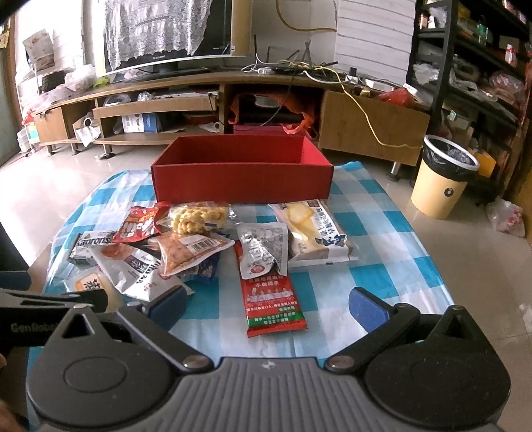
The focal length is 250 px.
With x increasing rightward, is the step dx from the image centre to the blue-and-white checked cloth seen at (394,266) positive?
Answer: yes
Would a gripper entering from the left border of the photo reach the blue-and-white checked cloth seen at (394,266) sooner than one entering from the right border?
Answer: no
